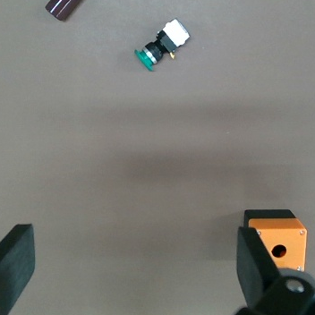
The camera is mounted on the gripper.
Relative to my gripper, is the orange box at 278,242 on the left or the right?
right
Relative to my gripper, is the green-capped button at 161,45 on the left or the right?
right
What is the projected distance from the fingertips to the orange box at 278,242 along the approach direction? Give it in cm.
31.7
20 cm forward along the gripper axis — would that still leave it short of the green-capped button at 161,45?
Yes.
